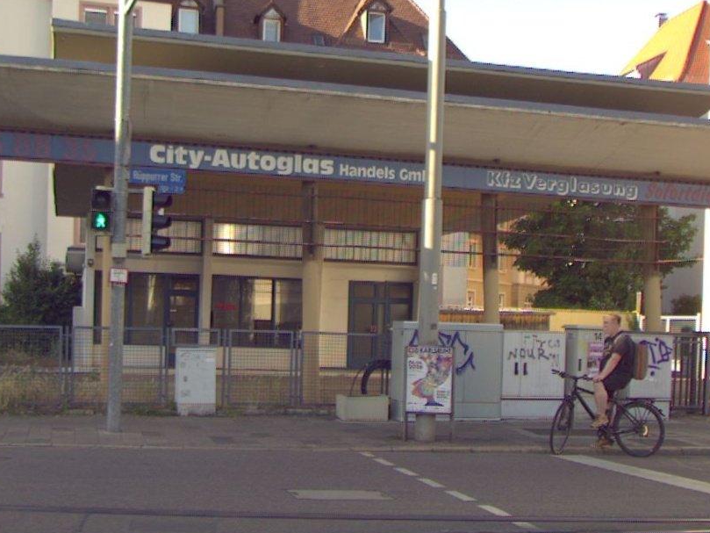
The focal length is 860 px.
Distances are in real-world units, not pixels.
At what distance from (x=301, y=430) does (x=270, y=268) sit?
1482cm

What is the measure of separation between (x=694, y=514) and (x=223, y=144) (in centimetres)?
939

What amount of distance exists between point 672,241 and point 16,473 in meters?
36.8

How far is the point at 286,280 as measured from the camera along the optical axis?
93.8 feet

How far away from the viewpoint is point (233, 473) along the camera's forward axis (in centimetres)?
772

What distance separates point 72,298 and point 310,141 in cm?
1180

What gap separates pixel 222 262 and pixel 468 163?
37.5ft

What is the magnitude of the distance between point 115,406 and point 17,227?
2184cm

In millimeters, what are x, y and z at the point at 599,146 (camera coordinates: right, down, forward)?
(4270, -2018, 16235)

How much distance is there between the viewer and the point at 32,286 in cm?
2489

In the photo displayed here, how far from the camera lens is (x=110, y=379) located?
11.1 meters

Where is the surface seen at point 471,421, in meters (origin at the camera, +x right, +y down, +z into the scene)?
(1.66, 2.17, 12.72)

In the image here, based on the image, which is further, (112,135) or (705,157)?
(705,157)

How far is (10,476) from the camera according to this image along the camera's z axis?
696 centimetres

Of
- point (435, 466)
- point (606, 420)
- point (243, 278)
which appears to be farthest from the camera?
point (243, 278)

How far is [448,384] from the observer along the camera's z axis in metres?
14.0

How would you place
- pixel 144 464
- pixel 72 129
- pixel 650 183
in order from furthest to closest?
pixel 650 183 → pixel 72 129 → pixel 144 464

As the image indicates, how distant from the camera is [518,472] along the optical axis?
8.78 m

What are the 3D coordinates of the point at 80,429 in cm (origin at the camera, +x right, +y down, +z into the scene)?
(-340, 193, 1027)

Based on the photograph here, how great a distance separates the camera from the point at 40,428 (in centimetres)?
1011

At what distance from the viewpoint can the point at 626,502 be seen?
743cm

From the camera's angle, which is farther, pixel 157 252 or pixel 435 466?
pixel 157 252
